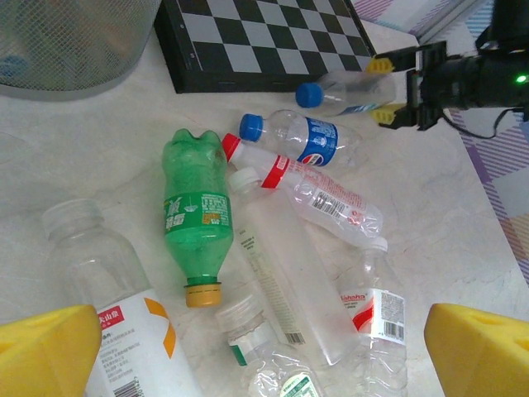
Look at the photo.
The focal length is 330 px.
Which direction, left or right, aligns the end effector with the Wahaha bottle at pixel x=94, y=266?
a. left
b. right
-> a. left
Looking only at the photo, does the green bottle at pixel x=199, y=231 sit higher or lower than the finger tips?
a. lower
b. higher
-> b. higher
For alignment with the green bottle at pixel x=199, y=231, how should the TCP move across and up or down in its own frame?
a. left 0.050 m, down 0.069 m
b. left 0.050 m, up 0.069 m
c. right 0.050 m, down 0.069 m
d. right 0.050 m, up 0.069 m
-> a. left 0.050 m, down 0.069 m
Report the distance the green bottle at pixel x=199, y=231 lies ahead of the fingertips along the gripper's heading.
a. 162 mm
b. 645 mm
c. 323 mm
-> a. 162 mm
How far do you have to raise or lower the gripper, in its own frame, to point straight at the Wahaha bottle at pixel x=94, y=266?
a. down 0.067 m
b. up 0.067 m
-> a. down 0.067 m
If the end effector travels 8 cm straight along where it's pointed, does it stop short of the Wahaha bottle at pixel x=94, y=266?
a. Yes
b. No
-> a. Yes
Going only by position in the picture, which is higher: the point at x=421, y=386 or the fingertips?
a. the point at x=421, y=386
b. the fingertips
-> b. the fingertips
